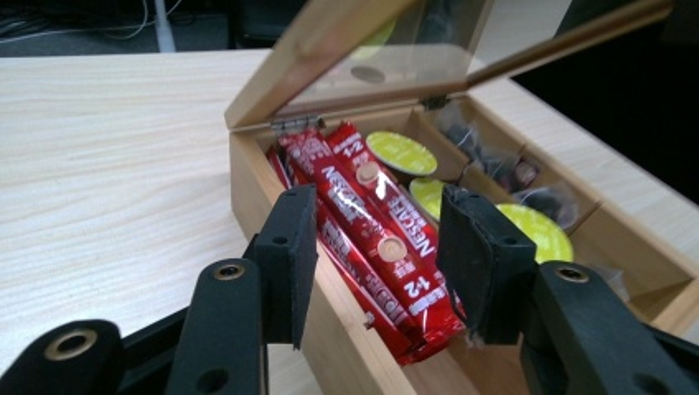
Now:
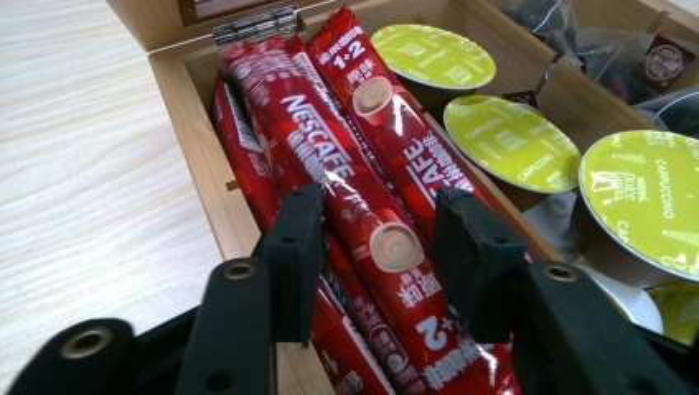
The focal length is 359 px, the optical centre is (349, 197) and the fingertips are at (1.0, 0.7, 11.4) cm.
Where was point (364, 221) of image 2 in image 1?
[375, 236]
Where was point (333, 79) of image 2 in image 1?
[344, 161]
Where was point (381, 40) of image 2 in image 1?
[372, 140]
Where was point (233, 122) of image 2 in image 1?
[284, 179]
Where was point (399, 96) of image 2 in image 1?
[384, 174]
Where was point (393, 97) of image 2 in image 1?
[380, 174]
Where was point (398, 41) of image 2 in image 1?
[382, 142]
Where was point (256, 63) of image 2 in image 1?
[302, 145]
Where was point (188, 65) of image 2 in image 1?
[259, 141]
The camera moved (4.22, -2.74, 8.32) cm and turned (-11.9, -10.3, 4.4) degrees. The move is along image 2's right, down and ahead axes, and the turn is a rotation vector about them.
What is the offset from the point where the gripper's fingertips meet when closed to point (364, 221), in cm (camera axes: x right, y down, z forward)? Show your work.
In image 1: (375, 236)
Lens distortion: small
Corrected for the turn = (375, 236) rotated by (11.9, 10.3, -4.4) degrees = (442, 156)
Shift in x = 442 − 364 = 78 px
Pixels from centre = 442 − 349 = 93 px
Depth = (focal length × move right − pixels from centre × move ahead) / shift = (359 × 4.22 − 93 × 8.32) / 78 = (1514.98 − 773.76) / 78 = 741.22 / 78 = 9.5 cm
Right of the camera = (x − centre x) × depth / focal length = (364 − 349) × 9.5 / 359 = 0.4 cm
Down from the camera = (y − centre y) × depth / focal length = (221 − 197) × 9.5 / 359 = 0.6 cm
Offset = (right, down, depth) − fingertips = (0.4, 0.6, 9.5) − (1.0, 0.7, 11.4) = (-0.6, -0.1, -1.9) cm
Between the fingers? yes
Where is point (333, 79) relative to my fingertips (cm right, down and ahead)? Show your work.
In image 1: (344, 161)
Lens distortion: small
Corrected for the turn = (344, 161) rotated by (11.9, 10.3, -4.4) degrees = (405, 80)
Shift in x = 405 − 333 = 72 px
Pixels from centre = 405 − 349 = 56 px
Depth = (focal length × move right − pixels from centre × move ahead) / shift = (359 × 4.22 − 56 × 8.32) / 72 = (1514.98 − 465.92) / 72 = 1049.06 / 72 = 14.6 cm
Right of the camera = (x − centre x) × depth / focal length = (333 − 349) × 14.6 / 359 = -0.7 cm
Down from the camera = (y − centre y) × depth / focal length = (79 − 197) × 14.6 / 359 = -4.8 cm
Offset = (right, down, depth) − fingertips = (-0.7, -4.8, 14.6) − (1.0, 0.7, 11.4) = (-1.7, -5.5, 3.2) cm
Between the fingers? no
